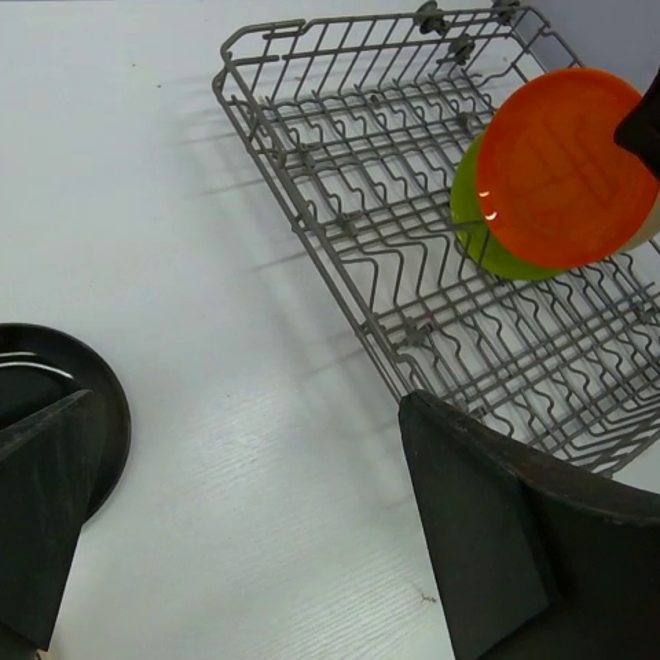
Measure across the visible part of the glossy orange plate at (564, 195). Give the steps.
True size ≈ 14.9 cm
Opposite edges: (544, 76), (584, 263)
Apparent size = √((584 − 544)² + (263 − 76)²) = 191 px
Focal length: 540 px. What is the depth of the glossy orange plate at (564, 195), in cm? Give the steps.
Distance from the camera = focal length × true size ÷ apparent size = 540 × 14.9 ÷ 191 = 42.1 cm
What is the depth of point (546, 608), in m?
0.073
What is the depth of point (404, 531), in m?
0.403
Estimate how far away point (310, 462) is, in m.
0.403
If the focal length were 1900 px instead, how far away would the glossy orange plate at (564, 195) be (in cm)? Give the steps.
Distance from the camera = focal length × true size ÷ apparent size = 1900 × 14.9 ÷ 191 = 148.2 cm
